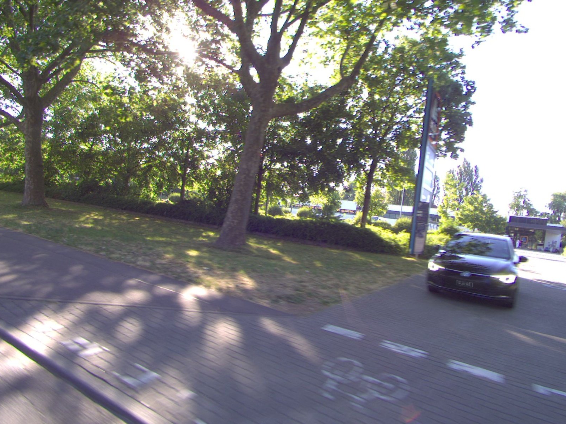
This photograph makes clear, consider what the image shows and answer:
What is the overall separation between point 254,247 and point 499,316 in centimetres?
730

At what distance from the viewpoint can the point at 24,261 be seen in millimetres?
6446

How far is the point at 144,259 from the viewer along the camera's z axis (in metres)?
7.71

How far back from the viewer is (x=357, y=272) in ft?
31.9

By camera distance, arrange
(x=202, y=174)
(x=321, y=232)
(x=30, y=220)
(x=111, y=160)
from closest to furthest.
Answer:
(x=30, y=220) → (x=321, y=232) → (x=202, y=174) → (x=111, y=160)

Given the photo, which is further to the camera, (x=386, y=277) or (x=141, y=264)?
(x=386, y=277)

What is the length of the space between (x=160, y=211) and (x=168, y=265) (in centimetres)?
1734

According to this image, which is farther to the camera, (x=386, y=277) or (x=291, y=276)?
(x=386, y=277)

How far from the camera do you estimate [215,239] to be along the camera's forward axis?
13.6 meters

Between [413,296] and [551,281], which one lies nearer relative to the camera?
[413,296]

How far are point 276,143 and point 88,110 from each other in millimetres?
21919

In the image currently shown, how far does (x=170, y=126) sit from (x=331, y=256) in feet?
59.4

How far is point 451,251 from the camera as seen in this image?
330 inches

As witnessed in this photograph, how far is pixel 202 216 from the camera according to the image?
21.6 metres

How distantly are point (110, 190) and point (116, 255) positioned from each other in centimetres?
2424

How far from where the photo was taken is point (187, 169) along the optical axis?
925 inches

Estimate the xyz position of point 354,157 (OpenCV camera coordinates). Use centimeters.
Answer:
(328, -237, 1586)

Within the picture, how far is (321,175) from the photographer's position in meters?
16.8

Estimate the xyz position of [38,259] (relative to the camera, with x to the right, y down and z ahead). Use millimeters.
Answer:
(-4666, 868, 6711)

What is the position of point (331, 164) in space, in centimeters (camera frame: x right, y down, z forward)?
(244, -225, 1729)

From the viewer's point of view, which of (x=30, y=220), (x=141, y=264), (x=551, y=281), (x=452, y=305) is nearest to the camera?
(x=452, y=305)

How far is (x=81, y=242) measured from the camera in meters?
9.02

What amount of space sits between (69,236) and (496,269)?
10.7 metres
